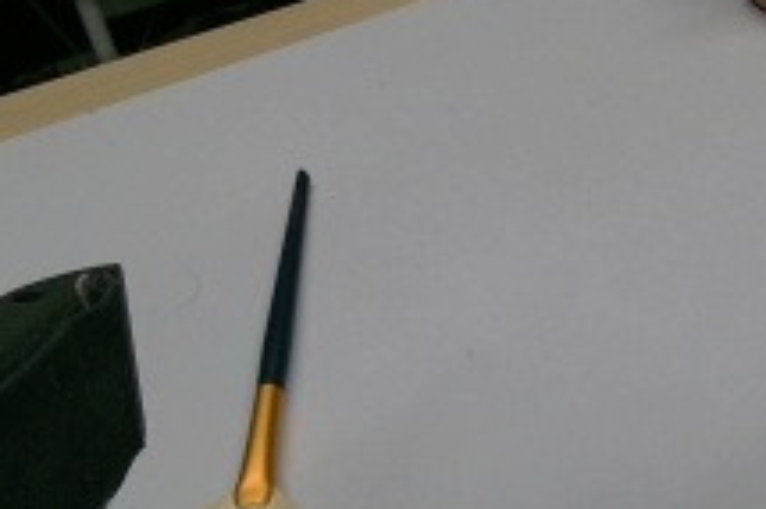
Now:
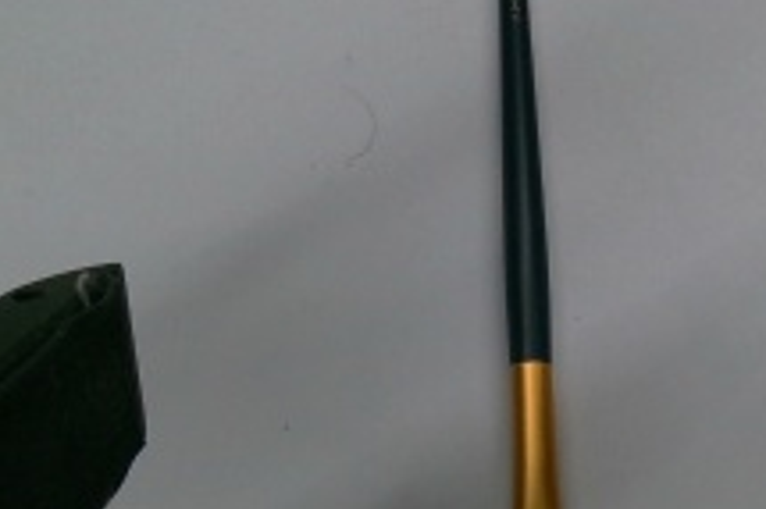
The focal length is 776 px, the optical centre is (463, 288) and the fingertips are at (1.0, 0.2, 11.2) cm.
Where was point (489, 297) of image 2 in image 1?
[253, 360]
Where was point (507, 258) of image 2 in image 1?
[267, 333]
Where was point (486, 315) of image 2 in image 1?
[250, 372]
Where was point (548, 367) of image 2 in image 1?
[280, 389]
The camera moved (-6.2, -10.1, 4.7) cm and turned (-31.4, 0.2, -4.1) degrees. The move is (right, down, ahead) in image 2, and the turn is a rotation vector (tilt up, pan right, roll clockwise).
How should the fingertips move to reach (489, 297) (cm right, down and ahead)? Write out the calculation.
Same point in image 1: (253, 360)
Lens distortion: small
With the camera's turn undone = (253, 360) rotated by (31.4, -0.2, 4.1) degrees = (237, -110)
Disparity in y = -110 - 297 = -407 px
Pixels from centre = -110 - 288 = -398 px
Depth = (focal length · move down - pixels from centre · move ahead) / disparity = (776 · (-10.1) - (-398) · 4.7) / (-407) = (-7837.6 - (-1870.6)) / (-407) = -5967 / (-407) = 14.7 cm
Right of the camera = (x - centre x) · depth / focal length = (489 - 463) · 14.7 / 776 = 0.5 cm
Down from the camera = (y - centre y) · depth / focal length = (297 - 288) · 14.7 / 776 = 0.2 cm
From the fingertips = (right, down, depth) - fingertips = (0.5, 0.2, 14.7) - (1.0, 0.2, 11.2) = (-0.5, 0.0, 3.5) cm
Between the fingers? no
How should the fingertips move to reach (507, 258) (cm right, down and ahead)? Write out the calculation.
Same point in image 1: (267, 333)
Lens distortion: small
With the camera's turn undone = (267, 333) rotated by (31.4, -0.2, 4.1) degrees = (251, -143)
Disparity in y = -143 - 258 = -401 px
Pixels from centre = -143 - 288 = -431 px
Depth = (focal length · move down - pixels from centre · move ahead) / disparity = (776 · (-10.1) - (-431) · 4.7) / (-401) = (-7837.6 - (-2025.7)) / (-401) = -5811.9 / (-401) = 14.5 cm
Right of the camera = (x - centre x) · depth / focal length = (507 - 463) · 14.5 / 776 = 0.8 cm
Down from the camera = (y - centre y) · depth / focal length = (258 - 288) · 14.5 / 776 = -0.6 cm
From the fingertips = (right, down, depth) - fingertips = (0.8, -0.6, 14.5) - (1.0, 0.2, 11.2) = (-0.2, -0.8, 3.3) cm
Between the fingers? no
